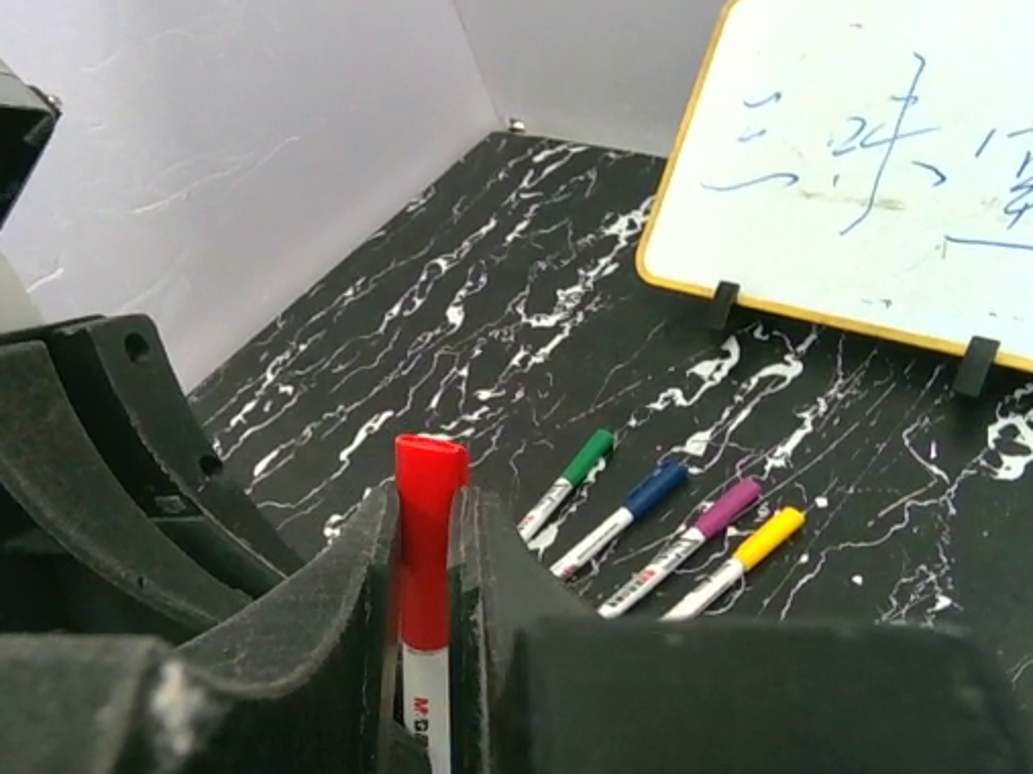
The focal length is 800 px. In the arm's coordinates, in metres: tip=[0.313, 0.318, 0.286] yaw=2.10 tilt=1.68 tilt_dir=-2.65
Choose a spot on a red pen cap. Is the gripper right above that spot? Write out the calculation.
Red pen cap: pixel (430, 467)
Going straight down, the gripper lands at: (432, 503)
Offset right in the picture ≈ 0.004 m
Offset up in the picture ≈ 0.001 m
Picture right, in the arm's axes = (cos(yaw), sin(yaw)) = (cos(2.10), sin(2.10)) = (-0.505, 0.863)
Picture up, in the arm's axes = (-sin(yaw), cos(yaw)) = (-0.863, -0.505)
Move = offset right × picture right + offset up × picture up = 0.004 × (-0.505, 0.863) + 0.001 × (-0.863, -0.505) = (-0.003, 0.003) m
New position = tip + move = (0.313, 0.318) + (-0.003, 0.003) = (0.310, 0.321) m
Length of the move = √((-0.003)² + 0.003²) = 0.004 m
Lined up (within 0.02 m)? 0.004 < 0.02, so yes
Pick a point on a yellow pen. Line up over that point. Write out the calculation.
Yellow pen: pixel (789, 518)
Going straight down, the gripper lands at: (432, 503)
Offset right in the picture ≈ 0.089 m
Offset up in the picture ≈ 0.161 m
Picture right, in the arm's axes = (cos(yaw), sin(yaw)) = (cos(2.10), sin(2.10)) = (-0.505, 0.863)
Picture up, in the arm's axes = (-sin(yaw), cos(yaw)) = (-0.863, -0.505)
Move = offset right × picture right + offset up × picture up = 0.089 × (-0.505, 0.863) + 0.161 × (-0.863, -0.505) = (-0.184, -0.004) m
New position = tip + move = (0.313, 0.318) + (-0.184, -0.004) = (0.129, 0.314) m
Length of the move = √((-0.184)² + (-0.004)²) = 0.184 m
Lined up before the move (within 0.02 m)? 0.184 ≥ 0.02, so no
